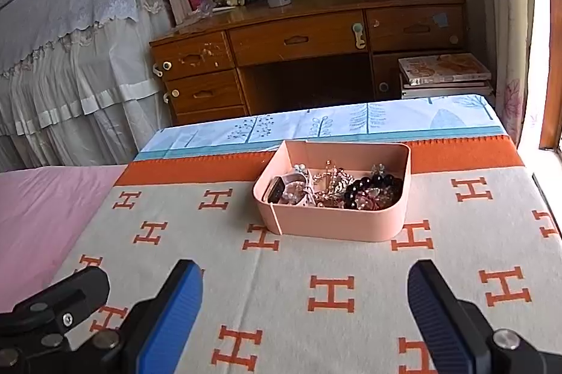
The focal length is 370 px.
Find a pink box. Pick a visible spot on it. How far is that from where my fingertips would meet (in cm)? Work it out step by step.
Where the fingertips would meet: pixel (307, 269), depth ~ 12.9 cm
Pink box: pixel (284, 219), depth ~ 41.7 cm
Forward = object depth - fingertip depth = 41.7 - 12.9 = 28.8 cm
Right of the fingertips ~ -2.4 cm
Down from the fingertips ~ 2.2 cm
Total distance = sqrt(forward**2 + right**2 + down**2) = sqrt(28.8**2 + (-2.4)**2 + 2.2**2) = 29.0 cm
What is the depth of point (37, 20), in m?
1.382
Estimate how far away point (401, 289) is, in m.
0.337
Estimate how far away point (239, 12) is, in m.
1.348
